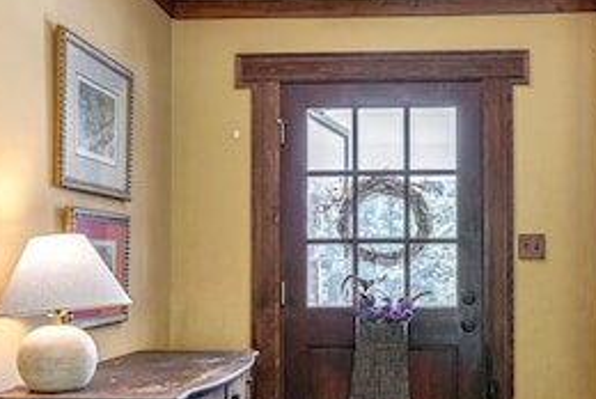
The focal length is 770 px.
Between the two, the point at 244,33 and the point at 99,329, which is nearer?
the point at 99,329

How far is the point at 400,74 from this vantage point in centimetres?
350

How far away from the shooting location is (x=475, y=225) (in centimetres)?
343

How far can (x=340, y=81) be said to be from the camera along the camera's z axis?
11.7 feet

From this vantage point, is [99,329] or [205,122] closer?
[99,329]

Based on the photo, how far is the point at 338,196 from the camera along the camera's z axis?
353 cm

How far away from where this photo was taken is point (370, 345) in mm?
3397

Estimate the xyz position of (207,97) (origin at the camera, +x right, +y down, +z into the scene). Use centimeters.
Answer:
(-41, -46, 364)

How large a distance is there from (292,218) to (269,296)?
373 mm

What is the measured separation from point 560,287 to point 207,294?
1608mm

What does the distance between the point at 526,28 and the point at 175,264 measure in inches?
75.8

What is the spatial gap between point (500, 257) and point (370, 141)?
0.79 m

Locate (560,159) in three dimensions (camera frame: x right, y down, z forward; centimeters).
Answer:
(119, -18, 341)

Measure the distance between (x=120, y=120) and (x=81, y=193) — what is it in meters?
0.41

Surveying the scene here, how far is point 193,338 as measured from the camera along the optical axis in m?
3.53

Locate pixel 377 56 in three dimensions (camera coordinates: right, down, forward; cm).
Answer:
(36, -64, 352)

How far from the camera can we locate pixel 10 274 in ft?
7.07

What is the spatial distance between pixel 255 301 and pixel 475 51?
151 centimetres

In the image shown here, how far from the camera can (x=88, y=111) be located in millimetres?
2673

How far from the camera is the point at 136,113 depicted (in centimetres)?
319

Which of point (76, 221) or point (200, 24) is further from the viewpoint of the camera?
point (200, 24)
